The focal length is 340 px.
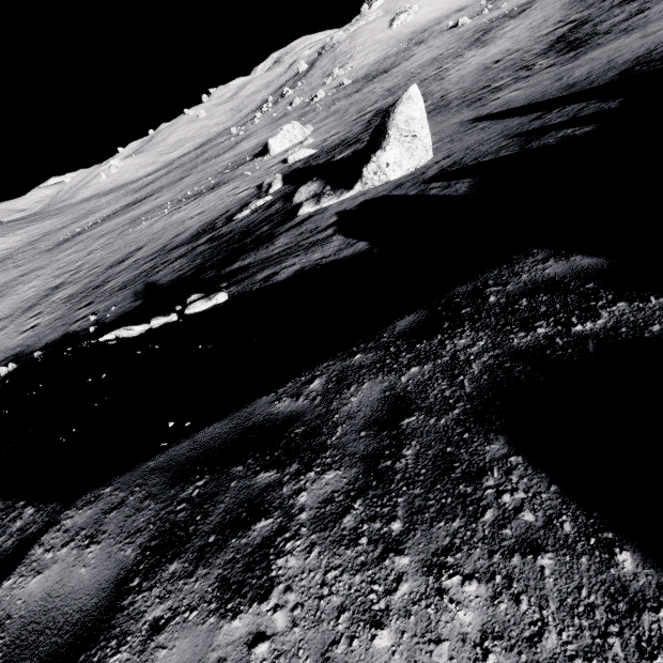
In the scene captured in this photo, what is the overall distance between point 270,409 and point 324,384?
24.3 inches

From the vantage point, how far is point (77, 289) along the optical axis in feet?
88.2

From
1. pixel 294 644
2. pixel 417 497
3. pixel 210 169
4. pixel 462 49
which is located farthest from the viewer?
pixel 210 169

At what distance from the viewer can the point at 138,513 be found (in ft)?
9.29

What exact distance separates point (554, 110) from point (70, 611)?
57.1 feet

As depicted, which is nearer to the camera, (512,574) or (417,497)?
(512,574)

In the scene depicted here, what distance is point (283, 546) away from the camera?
223 cm

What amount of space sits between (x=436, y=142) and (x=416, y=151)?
3.63 m

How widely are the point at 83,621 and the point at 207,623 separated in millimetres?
948

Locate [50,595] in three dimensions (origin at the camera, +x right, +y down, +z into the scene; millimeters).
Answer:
(-2023, 1899, 2479)

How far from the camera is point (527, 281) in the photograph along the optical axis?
424cm

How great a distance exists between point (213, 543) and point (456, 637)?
1.61 meters

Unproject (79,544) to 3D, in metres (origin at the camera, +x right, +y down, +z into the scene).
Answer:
(-2.02, 1.71, 2.76)

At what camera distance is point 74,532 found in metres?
2.89

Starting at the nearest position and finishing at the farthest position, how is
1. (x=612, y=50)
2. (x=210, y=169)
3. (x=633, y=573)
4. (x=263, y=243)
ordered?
(x=633, y=573), (x=263, y=243), (x=612, y=50), (x=210, y=169)

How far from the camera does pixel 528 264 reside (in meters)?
4.62

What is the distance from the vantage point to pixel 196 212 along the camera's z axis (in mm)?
32197

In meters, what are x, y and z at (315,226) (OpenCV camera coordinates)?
(-0.61, -4.17, 13.50)

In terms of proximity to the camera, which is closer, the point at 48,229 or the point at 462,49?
the point at 462,49

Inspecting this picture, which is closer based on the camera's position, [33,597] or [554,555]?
[554,555]

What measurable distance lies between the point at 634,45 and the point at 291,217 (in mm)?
18579

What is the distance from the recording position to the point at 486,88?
24.0m

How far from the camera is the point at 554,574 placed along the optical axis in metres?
1.70
